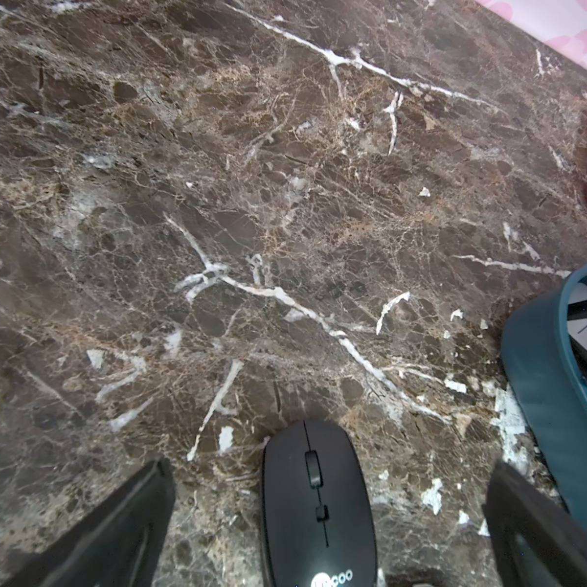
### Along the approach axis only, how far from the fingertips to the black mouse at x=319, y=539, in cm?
The black mouse at x=319, y=539 is 3.1 cm ahead.

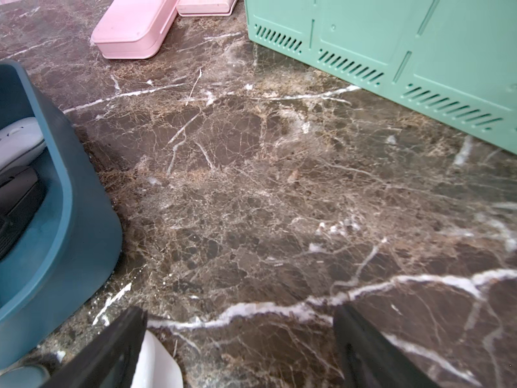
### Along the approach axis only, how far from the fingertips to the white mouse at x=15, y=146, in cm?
The white mouse at x=15, y=146 is 15.6 cm ahead.

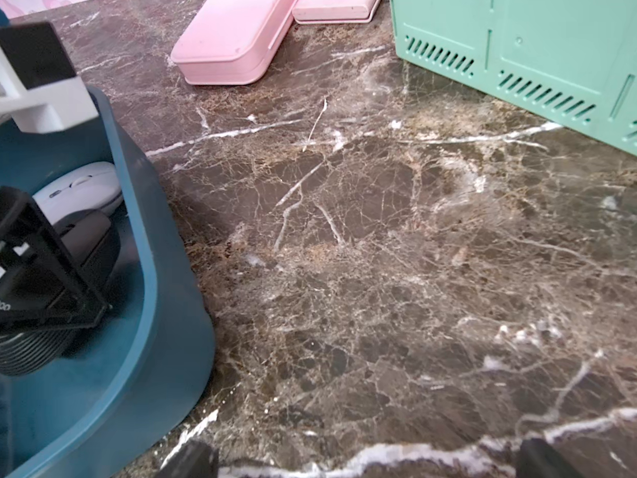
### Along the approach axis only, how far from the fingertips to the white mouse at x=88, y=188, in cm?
The white mouse at x=88, y=188 is 18.9 cm ahead.

